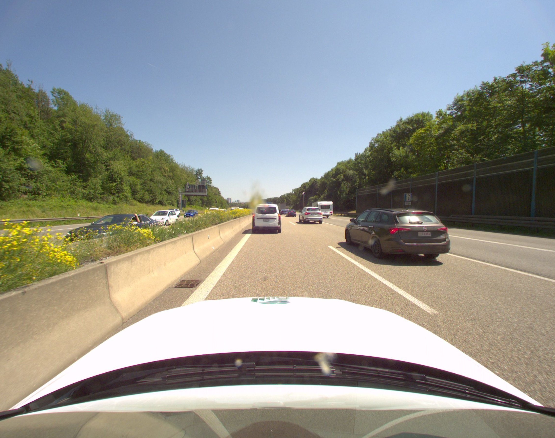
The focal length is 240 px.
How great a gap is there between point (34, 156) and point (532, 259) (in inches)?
1852

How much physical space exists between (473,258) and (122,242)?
9.40 metres

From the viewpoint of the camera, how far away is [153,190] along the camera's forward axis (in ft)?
203

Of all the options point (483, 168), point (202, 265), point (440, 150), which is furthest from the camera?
point (440, 150)

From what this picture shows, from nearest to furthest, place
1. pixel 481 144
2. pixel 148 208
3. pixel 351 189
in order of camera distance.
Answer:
pixel 481 144 → pixel 148 208 → pixel 351 189

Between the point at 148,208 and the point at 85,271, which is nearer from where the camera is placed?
the point at 85,271

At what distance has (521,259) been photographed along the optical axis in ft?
23.3

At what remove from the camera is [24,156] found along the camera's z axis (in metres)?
29.1

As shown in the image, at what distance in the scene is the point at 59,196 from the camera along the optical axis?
34479mm

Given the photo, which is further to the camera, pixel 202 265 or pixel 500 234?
pixel 500 234

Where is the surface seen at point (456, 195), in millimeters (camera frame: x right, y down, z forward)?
(14829, -1941, 20308)

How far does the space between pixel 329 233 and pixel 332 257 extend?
22.8 ft

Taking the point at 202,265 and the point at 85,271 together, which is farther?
the point at 202,265

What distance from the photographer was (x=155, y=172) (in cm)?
7227

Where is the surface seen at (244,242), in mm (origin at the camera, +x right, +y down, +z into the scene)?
(-1490, 1034, 10601)

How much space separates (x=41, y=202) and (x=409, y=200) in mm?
43961

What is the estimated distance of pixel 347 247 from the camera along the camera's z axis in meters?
9.36

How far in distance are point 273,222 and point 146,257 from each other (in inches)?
389

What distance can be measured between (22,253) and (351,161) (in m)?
78.1

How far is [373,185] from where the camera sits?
42.8 metres

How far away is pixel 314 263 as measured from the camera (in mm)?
6459

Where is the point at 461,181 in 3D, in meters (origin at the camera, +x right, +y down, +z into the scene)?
(14.85, -3.00, 19.74)

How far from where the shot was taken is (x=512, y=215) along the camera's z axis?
15.8m
